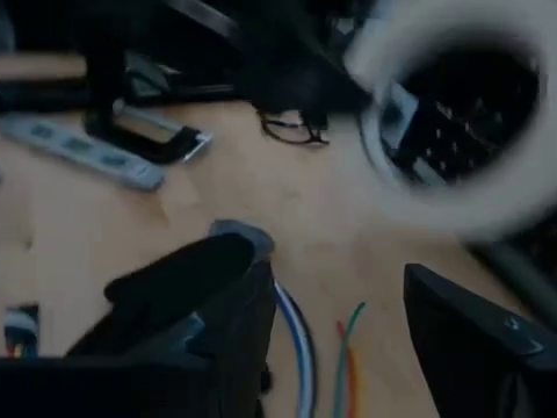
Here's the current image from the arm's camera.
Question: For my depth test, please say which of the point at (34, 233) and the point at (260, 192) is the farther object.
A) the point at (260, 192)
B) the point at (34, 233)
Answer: A

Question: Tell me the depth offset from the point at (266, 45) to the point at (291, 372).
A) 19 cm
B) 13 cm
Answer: B

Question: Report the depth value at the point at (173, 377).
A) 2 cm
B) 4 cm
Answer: B

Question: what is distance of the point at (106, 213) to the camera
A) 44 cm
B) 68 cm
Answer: A

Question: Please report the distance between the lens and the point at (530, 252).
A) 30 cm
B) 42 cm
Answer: B

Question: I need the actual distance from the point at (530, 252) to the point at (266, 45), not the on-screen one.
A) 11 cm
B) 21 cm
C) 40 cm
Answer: C

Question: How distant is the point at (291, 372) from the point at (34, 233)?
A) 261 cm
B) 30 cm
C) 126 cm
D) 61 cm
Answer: B

